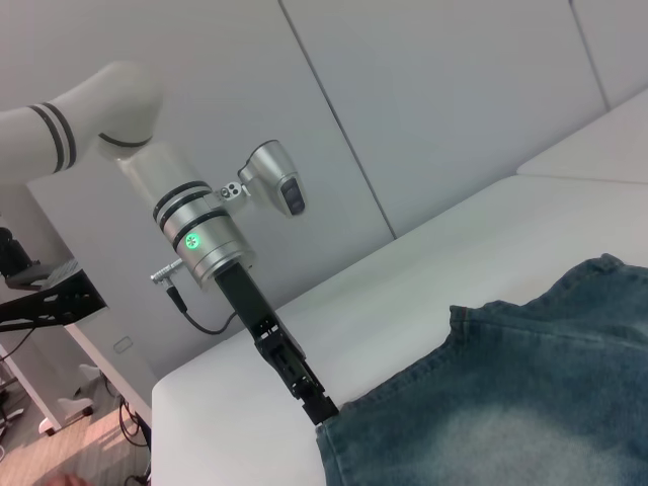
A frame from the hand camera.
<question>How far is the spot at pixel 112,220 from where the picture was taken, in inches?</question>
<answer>30.7 in</answer>
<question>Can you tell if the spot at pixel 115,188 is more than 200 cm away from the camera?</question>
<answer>no</answer>
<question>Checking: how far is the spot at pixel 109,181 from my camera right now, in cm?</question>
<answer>76.9 cm</answer>
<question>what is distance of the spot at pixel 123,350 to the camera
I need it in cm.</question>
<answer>181.2 cm</answer>
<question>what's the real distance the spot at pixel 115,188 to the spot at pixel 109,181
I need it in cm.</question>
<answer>1.1 cm</answer>
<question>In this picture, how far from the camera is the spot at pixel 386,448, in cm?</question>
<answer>44.9 cm</answer>
